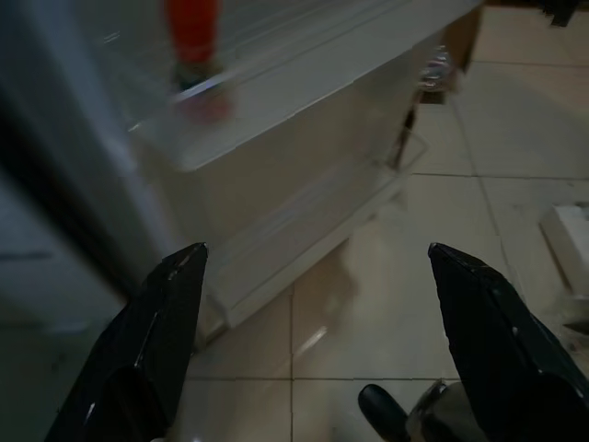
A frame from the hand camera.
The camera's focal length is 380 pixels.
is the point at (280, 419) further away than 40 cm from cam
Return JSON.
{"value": true}

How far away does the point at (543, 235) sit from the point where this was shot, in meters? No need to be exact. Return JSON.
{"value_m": 1.13}

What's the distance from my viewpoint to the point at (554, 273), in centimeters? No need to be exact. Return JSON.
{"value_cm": 106}

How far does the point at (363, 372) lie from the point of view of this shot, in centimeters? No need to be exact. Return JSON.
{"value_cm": 87}

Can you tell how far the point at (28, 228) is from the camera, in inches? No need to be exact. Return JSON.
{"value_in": 15}

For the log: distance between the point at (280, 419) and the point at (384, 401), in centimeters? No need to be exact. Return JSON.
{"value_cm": 23}

